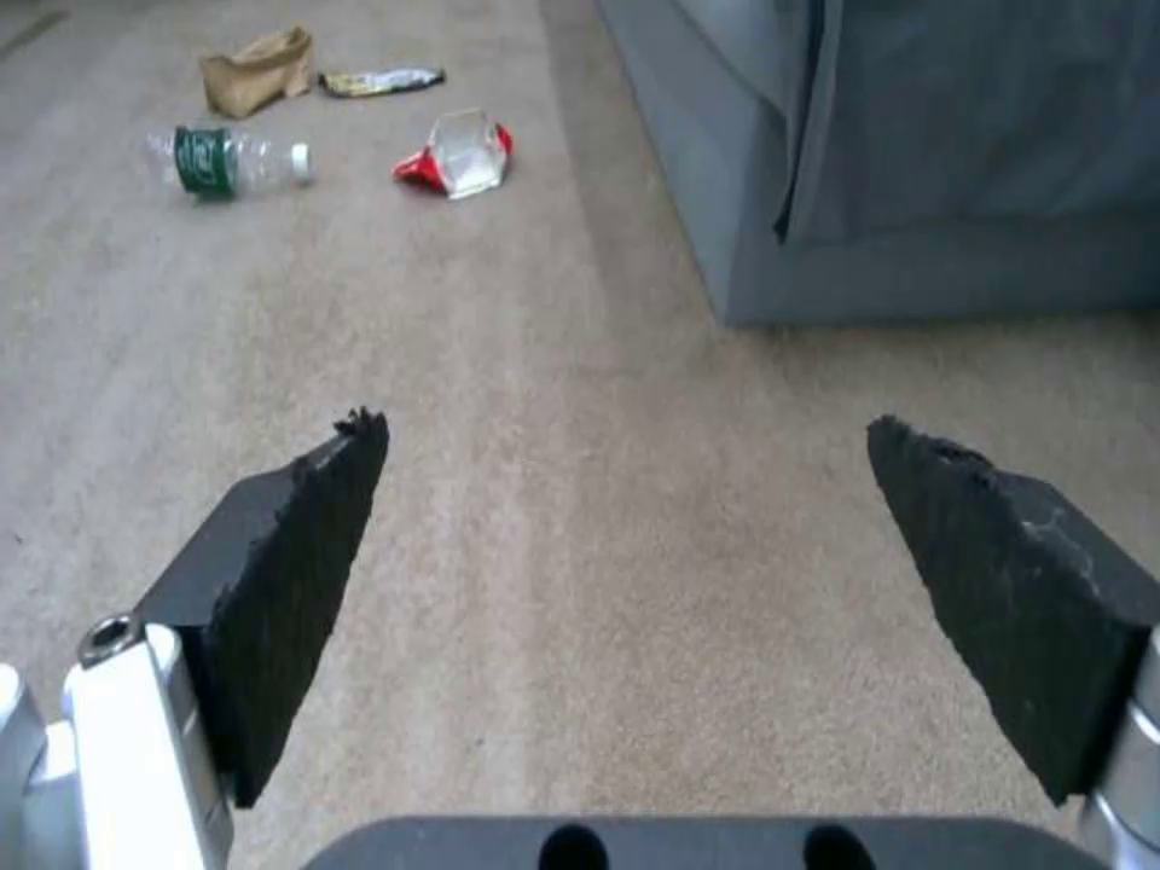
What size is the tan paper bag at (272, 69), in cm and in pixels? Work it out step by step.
Real size ≈ 17.3 cm
Edge pixels: (205, 93), (312, 56)
Apparent size = √((312 − 205)² + (93 − 56)²) = 113 px
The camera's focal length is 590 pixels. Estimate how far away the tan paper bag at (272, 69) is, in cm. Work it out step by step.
Depth = focal length × real size ÷ apparent size = 590 × 17.3 ÷ 113 = 90.3 cm
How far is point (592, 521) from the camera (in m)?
0.454
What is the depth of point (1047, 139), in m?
0.449
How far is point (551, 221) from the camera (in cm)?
72.5
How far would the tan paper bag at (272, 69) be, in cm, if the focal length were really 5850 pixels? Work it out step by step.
Depth = focal length × real size ÷ apparent size = 5850 × 17.3 ÷ 113 = 895.6 cm
